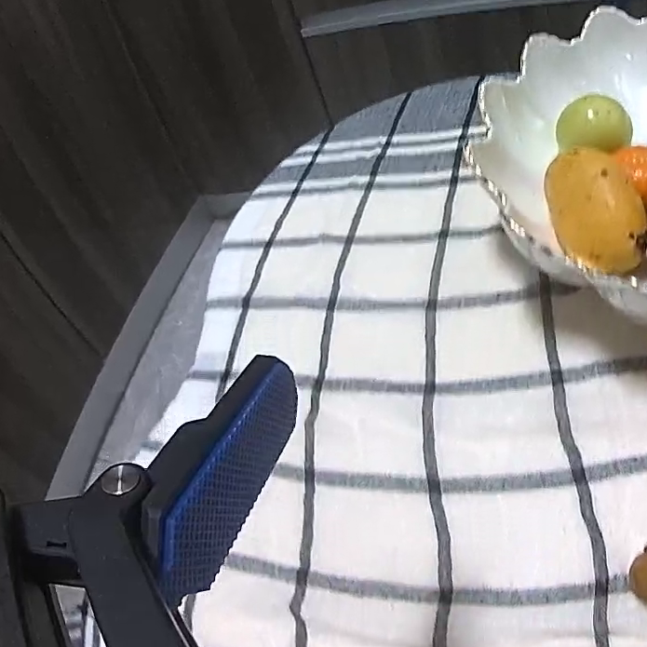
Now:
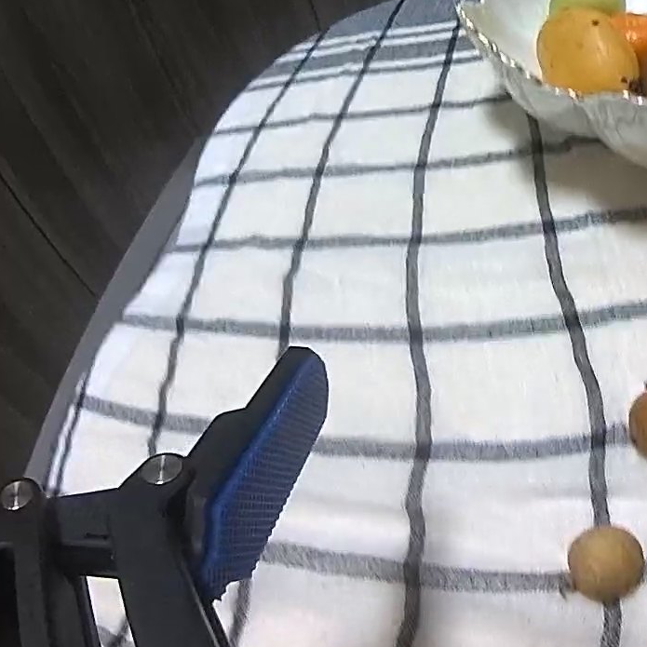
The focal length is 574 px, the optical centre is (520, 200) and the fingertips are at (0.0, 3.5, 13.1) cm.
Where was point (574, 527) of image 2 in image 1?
out of view
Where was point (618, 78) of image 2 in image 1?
[626, 235]
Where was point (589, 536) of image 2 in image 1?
out of view
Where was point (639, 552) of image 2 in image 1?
out of view
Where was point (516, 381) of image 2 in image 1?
[527, 531]
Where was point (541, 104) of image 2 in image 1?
[549, 263]
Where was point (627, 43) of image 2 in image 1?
[635, 188]
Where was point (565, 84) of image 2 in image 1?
[574, 242]
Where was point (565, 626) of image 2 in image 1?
out of view
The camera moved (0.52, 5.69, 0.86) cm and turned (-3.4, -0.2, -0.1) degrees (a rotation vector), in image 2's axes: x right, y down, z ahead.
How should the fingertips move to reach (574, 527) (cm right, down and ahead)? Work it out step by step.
Match in image 1: out of view, so can't triangulate
Depth: about 16.1 cm
Right of the camera: about 1.7 cm
Down from the camera: about 10.4 cm
Offset = (right, down, depth) - fingertips = (1.7, 10.4, 16.1) - (0.0, 3.5, 13.1) = (1.7, 6.9, 3.0) cm
If I closed now, would that point be between the fingertips? no
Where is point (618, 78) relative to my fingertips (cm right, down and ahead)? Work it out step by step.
Match in image 1: (626, 235)
Lens distortion: small
With the camera's turn undone = (626, 235) rotated by (3.4, 0.2, 0.1) degrees = (628, 201)
Parallax in y = 201 - 78 = 123 px
Pixels from centre = 201 - 200 = 1 px
Depth = (focal length * move down - pixels from centre * move ahead) / parallax = (574 * 5.69 - 1 * 0.86) / 123 = (3266.06 - 0.86) / 123 = 3265.2 / 123 = 26.5 cm
Right of the camera: about 4.7 cm
Down from the camera: about -5.8 cm
Offset = (right, down, depth) - fingertips = (4.7, -5.8, 26.5) - (0.0, 3.5, 13.1) = (4.7, -9.3, 13.4) cm
If I closed now, would that point be between the fingertips? no
